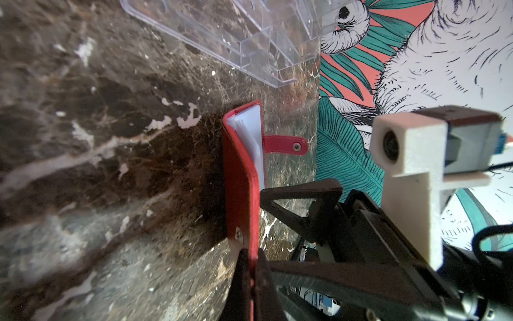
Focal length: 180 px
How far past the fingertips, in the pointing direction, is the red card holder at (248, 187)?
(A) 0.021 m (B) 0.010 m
B
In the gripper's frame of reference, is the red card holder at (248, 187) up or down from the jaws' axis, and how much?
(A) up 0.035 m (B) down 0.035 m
A
